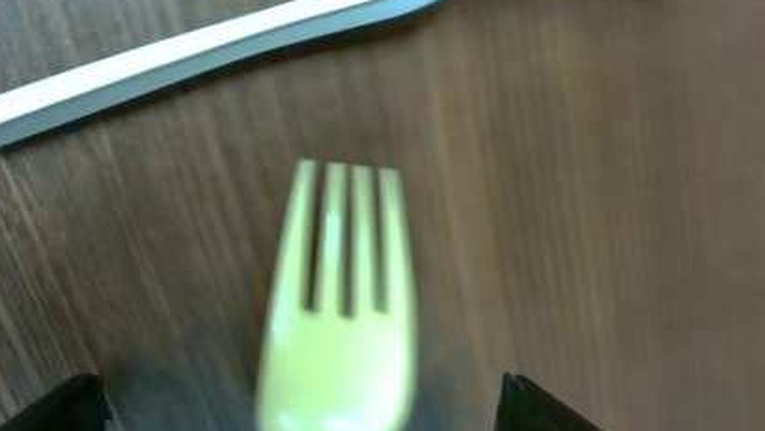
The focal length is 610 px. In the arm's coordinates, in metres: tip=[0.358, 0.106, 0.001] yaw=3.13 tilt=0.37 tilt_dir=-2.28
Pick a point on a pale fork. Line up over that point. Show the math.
Pale fork: at (338, 340)
Going straight down, the gripper lands at: (286, 379)
Offset right in the picture ≈ 0.009 m
Offset up in the picture ≈ 0.007 m
Picture right, in the arm's axes = (cos(yaw), sin(yaw)) = (cos(3.13), sin(3.13)) = (-1.000, 0.012)
Picture up, in the arm's axes = (-sin(yaw), cos(yaw)) = (-0.012, -1.000)
Move = offset right * picture right + offset up * picture up = 0.009 * (-1.000, 0.012) + 0.007 * (-0.012, -1.000) = (-0.009, -0.007) m
New position = tip + move = (0.358, 0.106) + (-0.009, -0.007) = (0.349, 0.099) m
Length of the move = sqrt((-0.009)^2 + (-0.007)^2) = 0.011 m
Lined up before moving (within 0.02 m)? 0.011 < 0.02, so yes
